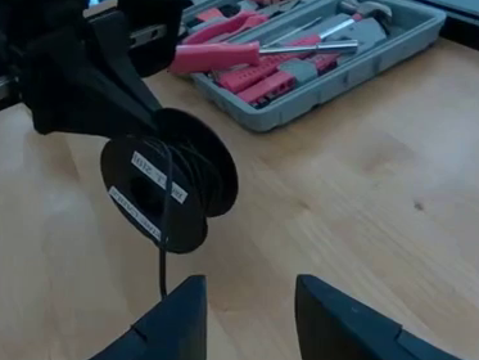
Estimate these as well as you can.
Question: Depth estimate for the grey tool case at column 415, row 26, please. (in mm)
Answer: 369 mm.

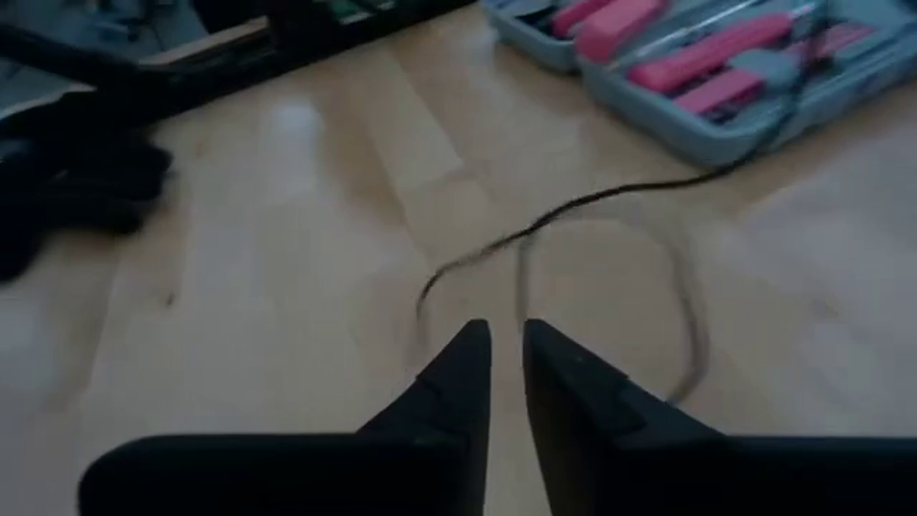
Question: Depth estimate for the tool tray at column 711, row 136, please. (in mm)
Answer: 208 mm.

